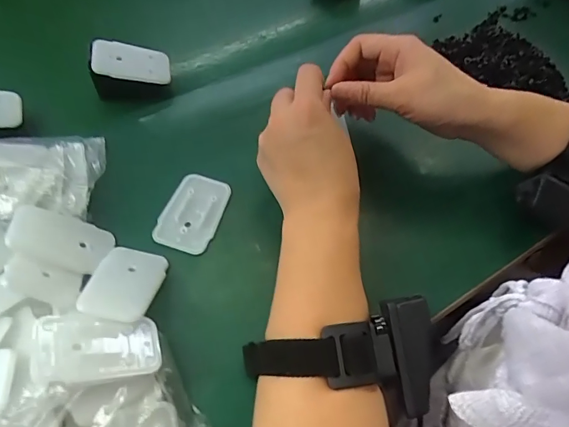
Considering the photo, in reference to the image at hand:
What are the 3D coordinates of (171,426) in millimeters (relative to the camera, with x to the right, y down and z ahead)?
(-67, 127, 256)

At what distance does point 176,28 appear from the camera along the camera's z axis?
63.7cm

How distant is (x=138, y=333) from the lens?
0.27m

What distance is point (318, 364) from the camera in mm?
242

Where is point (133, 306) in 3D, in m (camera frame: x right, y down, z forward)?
(-0.101, 0.062, 0.286)

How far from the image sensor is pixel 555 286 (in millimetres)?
251

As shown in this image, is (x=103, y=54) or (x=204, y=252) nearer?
(x=204, y=252)

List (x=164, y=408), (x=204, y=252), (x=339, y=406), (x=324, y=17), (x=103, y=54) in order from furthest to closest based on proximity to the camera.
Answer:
(x=324, y=17) > (x=103, y=54) > (x=204, y=252) > (x=164, y=408) > (x=339, y=406)

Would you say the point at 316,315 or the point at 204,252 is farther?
the point at 204,252

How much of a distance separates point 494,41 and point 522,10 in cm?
7.7

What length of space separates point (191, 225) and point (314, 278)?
0.13 metres

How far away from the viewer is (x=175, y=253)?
1.080 ft

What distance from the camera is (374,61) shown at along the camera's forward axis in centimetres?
34.6

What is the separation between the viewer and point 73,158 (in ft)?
1.11

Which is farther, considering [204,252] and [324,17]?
[324,17]

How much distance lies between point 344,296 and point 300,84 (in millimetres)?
149

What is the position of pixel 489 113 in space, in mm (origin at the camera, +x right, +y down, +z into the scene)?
(152, -74, 317)

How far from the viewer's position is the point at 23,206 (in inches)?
11.71

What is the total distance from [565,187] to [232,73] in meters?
0.32

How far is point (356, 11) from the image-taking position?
0.51 meters

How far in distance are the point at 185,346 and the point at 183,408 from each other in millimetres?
40

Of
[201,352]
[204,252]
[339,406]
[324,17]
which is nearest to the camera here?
[339,406]

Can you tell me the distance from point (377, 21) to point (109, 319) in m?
0.43
